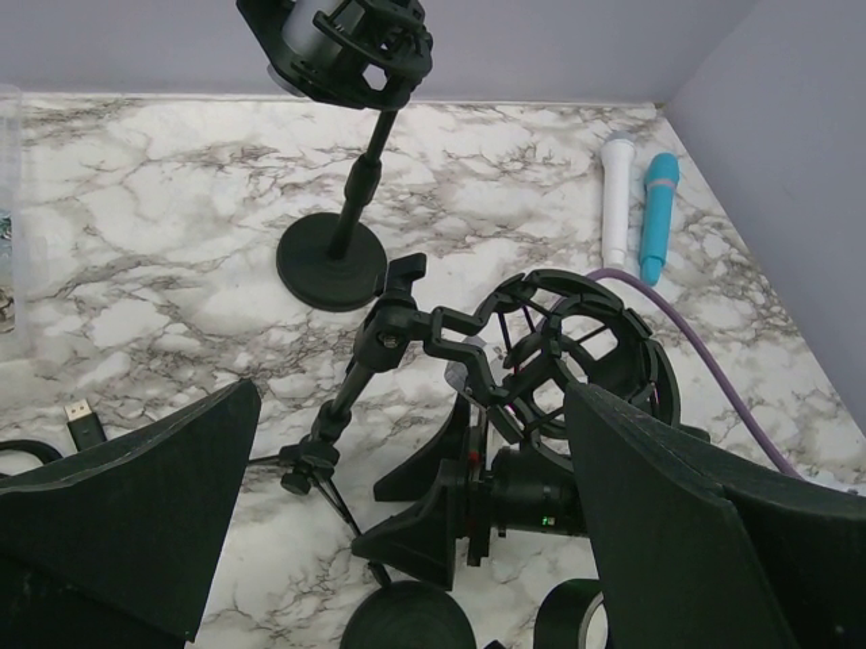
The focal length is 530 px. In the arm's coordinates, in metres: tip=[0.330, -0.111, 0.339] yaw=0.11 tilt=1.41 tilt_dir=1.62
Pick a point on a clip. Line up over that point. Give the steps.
Clip: pixel (345, 41)
Spot straight below the gripper: (285, 547)
Offset right in the image ≈ -0.032 m, after correcting for the viewing angle (in raw pixels, the point is right of the landing spot)
Offset up in the image ≈ 0.176 m
Image right, in the arm's axes = (cos(yaw), sin(yaw)) = (cos(0.11), sin(0.11)) = (0.994, 0.110)
Image up, in the arm's axes = (-sin(yaw), cos(yaw)) = (-0.110, 0.994)
Move = offset right × image right + offset up × image up = -0.032 × (0.994, 0.110) + 0.176 × (-0.110, 0.994) = (-0.051, 0.171) m
New position = tip + move = (0.330, -0.111) + (-0.051, 0.171) = (0.279, 0.060) m
Distance to move = √((-0.051)² + 0.171²) = 0.178 m
Lined up before moving (within 0.02 m)? 0.178 ≥ 0.02, so no
